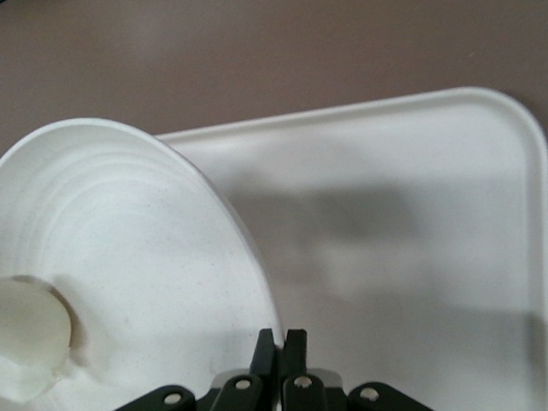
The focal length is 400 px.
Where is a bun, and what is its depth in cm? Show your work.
Location: (16, 341)
Opposite edges: (23, 281), (23, 403)
Apparent span = 403 - 281 = 122 px
True span ≈ 6.3 cm
Distance from the camera = focal length * true span / apparent span = 400 * 6.3 / 122 = 20.7 cm
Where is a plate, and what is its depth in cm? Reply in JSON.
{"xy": [131, 257], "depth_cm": 20.5}
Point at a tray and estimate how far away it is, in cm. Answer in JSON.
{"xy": [411, 226], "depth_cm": 19.6}
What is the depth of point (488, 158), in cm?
17.7
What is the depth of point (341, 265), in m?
0.214
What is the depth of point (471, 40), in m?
0.182
